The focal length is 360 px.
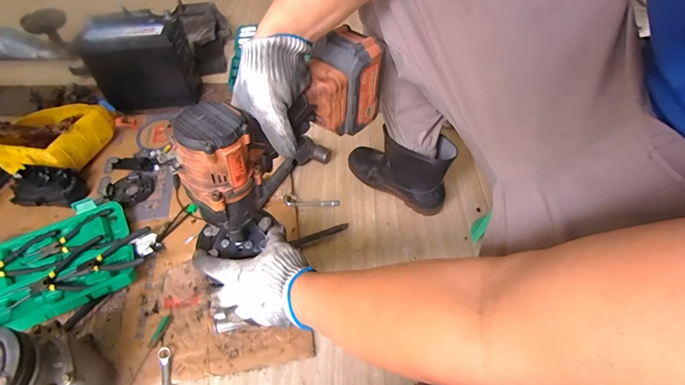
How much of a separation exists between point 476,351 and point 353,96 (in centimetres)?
34.3

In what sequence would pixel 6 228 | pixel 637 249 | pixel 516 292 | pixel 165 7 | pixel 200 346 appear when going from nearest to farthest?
pixel 637 249
pixel 516 292
pixel 200 346
pixel 6 228
pixel 165 7

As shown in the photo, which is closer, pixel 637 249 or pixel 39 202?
pixel 637 249

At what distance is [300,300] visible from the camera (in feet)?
1.134

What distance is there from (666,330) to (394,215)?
0.650 m

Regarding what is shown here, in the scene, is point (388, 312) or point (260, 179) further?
point (260, 179)

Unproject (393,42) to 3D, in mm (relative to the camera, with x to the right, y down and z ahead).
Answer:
(63, -184, 441)

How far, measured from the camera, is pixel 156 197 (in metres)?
0.786

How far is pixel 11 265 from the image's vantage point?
65.1cm

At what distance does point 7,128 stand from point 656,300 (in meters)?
1.058

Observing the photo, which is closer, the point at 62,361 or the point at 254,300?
the point at 254,300

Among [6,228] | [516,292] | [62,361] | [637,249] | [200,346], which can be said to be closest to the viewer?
[637,249]

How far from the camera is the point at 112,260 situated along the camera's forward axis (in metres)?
0.677

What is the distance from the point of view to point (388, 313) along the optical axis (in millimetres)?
236

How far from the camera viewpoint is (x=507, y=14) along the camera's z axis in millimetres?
389

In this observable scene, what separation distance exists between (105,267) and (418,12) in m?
0.639

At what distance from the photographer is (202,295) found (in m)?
0.647

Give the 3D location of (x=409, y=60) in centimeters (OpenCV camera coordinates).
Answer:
(8.1, -15.9, 43.2)

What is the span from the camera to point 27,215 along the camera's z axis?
2.369 ft

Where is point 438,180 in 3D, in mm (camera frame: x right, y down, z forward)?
(178, -22, 670)

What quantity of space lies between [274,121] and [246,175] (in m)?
0.064

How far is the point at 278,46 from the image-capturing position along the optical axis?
36.3 centimetres

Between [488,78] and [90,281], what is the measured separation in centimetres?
69.9
